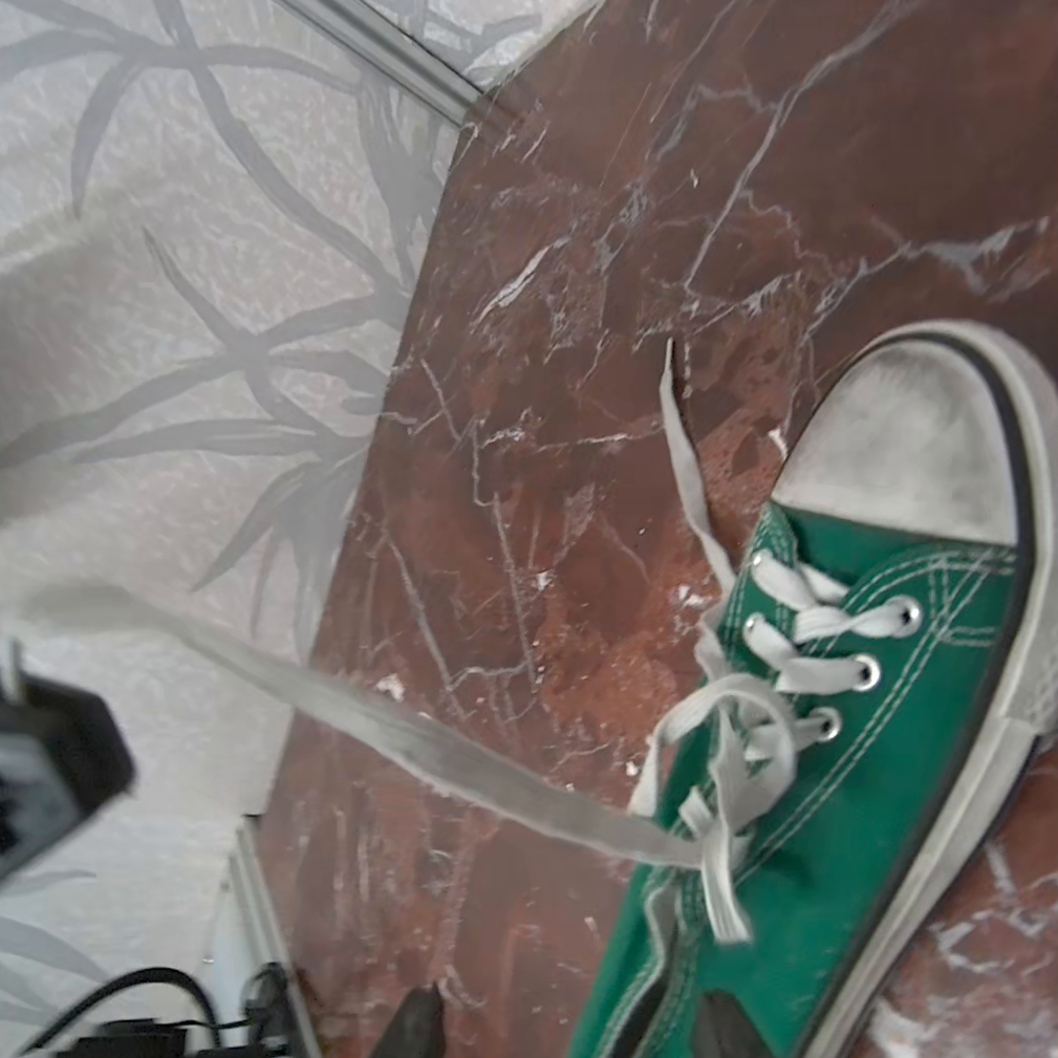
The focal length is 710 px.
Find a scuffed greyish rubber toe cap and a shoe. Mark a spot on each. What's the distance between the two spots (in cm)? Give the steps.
Scuffed greyish rubber toe cap: pixel (901, 459), depth ≈ 18.5 cm
Shoe: pixel (887, 651), depth ≈ 18.3 cm
Gap in the image plane ≈ 4.7 cm
Depth gap = 18.5 - 18.3 = 0.2 cm
Total distance = √(gap in the image plane² + depth gap²) = √(4.7² + 0.2²) = 4.7 cm
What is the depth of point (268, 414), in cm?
69.9
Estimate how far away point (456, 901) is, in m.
0.389
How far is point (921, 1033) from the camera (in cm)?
18.9
